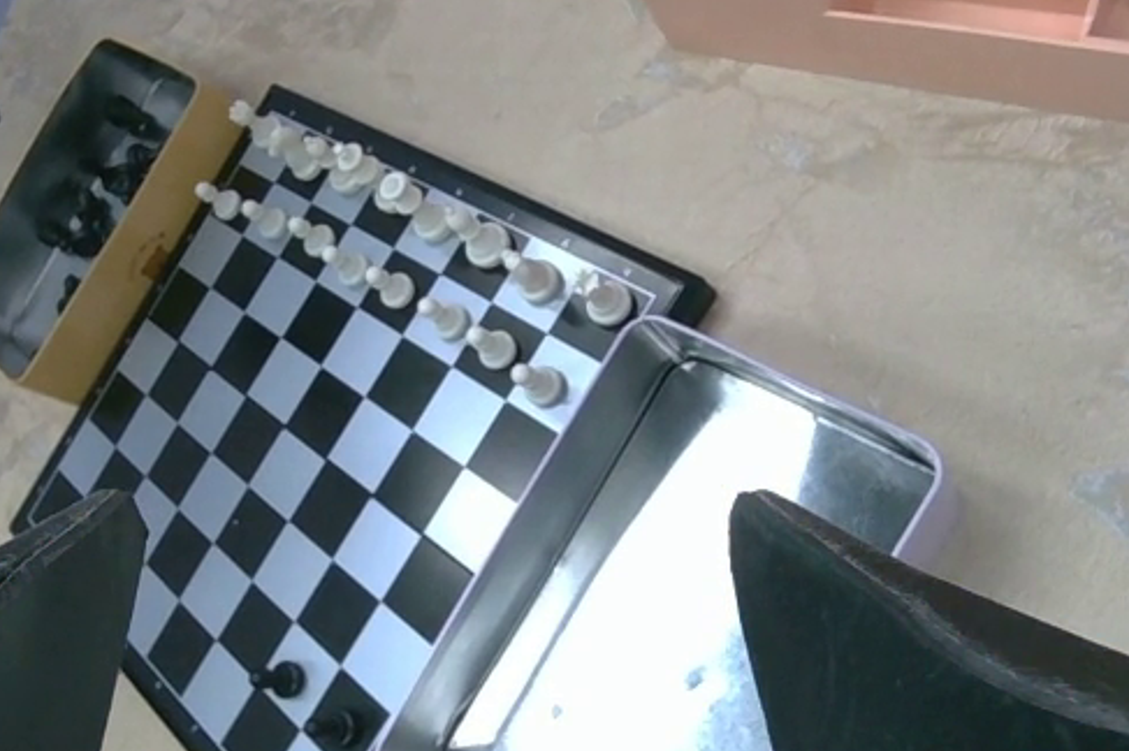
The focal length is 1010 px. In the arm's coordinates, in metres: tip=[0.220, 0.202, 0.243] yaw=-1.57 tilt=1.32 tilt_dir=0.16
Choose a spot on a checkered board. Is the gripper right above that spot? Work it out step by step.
Checkered board: at (318, 443)
Where the gripper would land: (816, 669)
Offset right in the image ≈ -0.195 m
Offset up in the image ≈ 0.109 m
Image right, in the arm's axes = (cos(yaw), sin(yaw)) = (cos(-1.57), sin(-1.57)) = (0.001, -1.000)
Image up, in the arm's axes = (-sin(yaw), cos(yaw)) = (1.000, 0.001)
Move = offset right * image right + offset up * image up = -0.195 * (0.001, -1.000) + 0.109 * (1.000, 0.001) = (0.109, 0.195) m
Target = tip + move = (0.220, 0.202) + (0.109, 0.195) = (0.329, 0.397) m
Length of the move = sqrt(0.109^2 + 0.195^2) = 0.223 m
Lined up (within 0.02 m)? 0.223 >= 0.02, so no
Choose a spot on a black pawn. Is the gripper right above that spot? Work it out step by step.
Black pawn: at (277, 680)
Where the gripper would land: (816, 669)
Offset right in the image ≈ -0.212 m
Offset up in the image ≈ 0.007 m
Image right, in the arm's axes = (cos(yaw), sin(yaw)) = (cos(-1.57), sin(-1.57)) = (0.001, -1.000)
Image up, in the arm's axes = (-sin(yaw), cos(yaw)) = (1.000, 0.001)
Move = offset right * image right + offset up * image up = -0.212 * (0.001, -1.000) + 0.007 * (1.000, 0.001) = (0.007, 0.212) m
Target = tip + move = (0.220, 0.202) + (0.007, 0.212) = (0.227, 0.414) m
Length of the move = sqrt(0.007^2 + 0.212^2) = 0.212 m
Lined up (within 0.02 m)? 0.212 >= 0.02, so no
